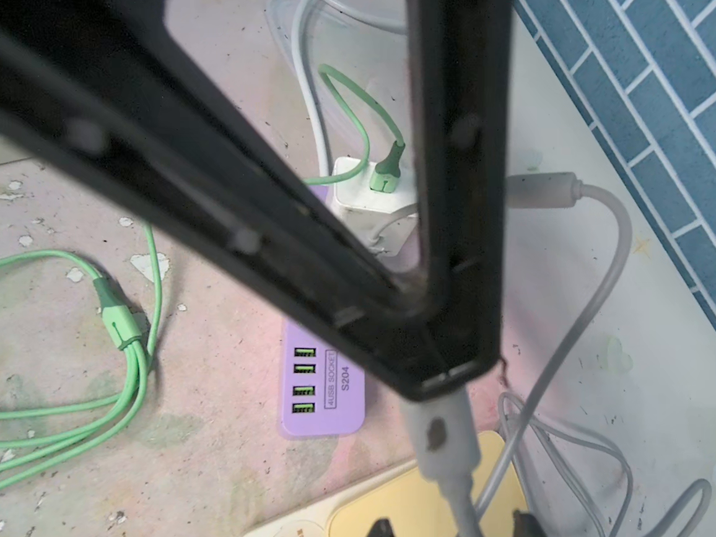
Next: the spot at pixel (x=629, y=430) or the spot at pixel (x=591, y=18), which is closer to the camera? spot at pixel (x=629, y=430)
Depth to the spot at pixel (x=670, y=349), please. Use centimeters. 39.0
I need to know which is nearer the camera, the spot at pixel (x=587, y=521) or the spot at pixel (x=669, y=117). spot at pixel (x=587, y=521)
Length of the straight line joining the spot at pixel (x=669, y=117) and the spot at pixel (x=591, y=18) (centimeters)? 13.6
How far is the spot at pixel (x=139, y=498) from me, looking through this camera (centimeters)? 25.2
